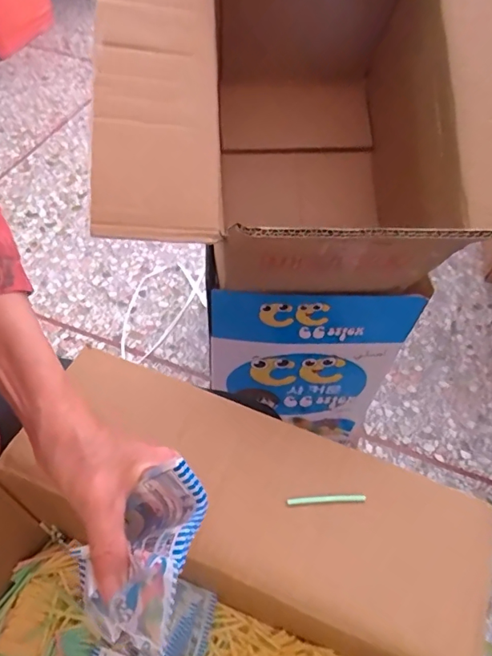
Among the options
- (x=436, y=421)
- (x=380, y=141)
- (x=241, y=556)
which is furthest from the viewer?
(x=436, y=421)

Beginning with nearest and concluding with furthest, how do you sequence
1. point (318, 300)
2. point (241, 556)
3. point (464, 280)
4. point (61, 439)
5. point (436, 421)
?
point (61, 439), point (241, 556), point (318, 300), point (436, 421), point (464, 280)

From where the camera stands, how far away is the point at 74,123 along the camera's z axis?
177.5cm

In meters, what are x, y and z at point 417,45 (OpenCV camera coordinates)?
(0.218, -0.359, 0.617)

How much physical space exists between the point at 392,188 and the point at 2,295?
0.589 meters

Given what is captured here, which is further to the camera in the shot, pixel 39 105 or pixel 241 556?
pixel 39 105

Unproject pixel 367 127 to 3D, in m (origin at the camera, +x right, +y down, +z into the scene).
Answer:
(0.200, -0.331, 0.801)

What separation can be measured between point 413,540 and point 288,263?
0.995 feet

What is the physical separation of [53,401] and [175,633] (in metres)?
0.297

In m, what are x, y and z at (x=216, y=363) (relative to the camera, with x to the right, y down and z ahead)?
(-0.048, 0.058, 0.792)

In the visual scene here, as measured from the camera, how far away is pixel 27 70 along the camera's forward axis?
197.5cm

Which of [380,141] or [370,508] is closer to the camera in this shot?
[370,508]

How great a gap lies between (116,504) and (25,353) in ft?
0.401

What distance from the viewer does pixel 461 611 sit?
0.337 m

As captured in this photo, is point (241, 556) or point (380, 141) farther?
point (380, 141)

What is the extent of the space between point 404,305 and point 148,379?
40.5cm

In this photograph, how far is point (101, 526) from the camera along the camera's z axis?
0.279 metres

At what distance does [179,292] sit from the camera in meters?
1.315

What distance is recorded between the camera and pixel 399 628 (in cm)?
33.5

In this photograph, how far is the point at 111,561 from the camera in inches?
10.84

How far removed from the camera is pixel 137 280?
1.337 m

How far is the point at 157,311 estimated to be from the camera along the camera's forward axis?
127.2cm

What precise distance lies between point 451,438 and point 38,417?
1.001 meters
